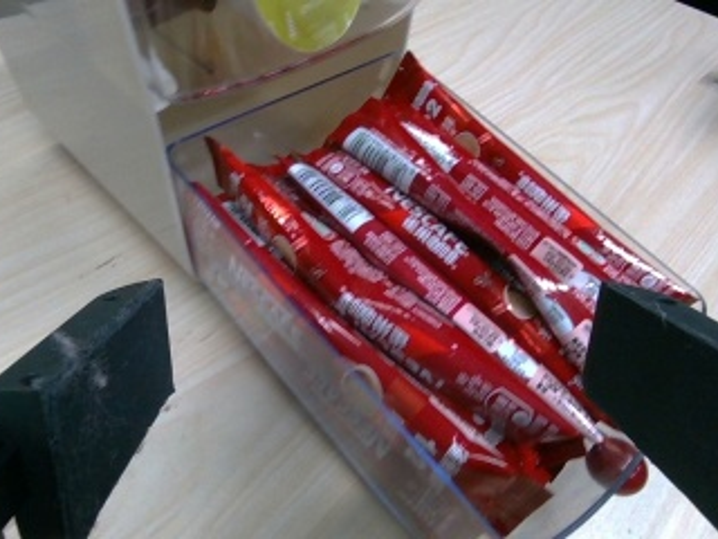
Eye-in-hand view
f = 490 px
the depth at the surface at (196, 501)? Tell me briefly. -> Looks like 6.7 inches.
The red stick packets at (420, 270) — depth? Answer in a sentence. (Use NOT_FOUND if it's out of view.) -> It's 6.6 inches away.
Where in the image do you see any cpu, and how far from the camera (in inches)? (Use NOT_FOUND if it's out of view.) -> NOT_FOUND
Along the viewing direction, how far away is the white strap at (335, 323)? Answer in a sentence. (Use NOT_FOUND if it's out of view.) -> NOT_FOUND
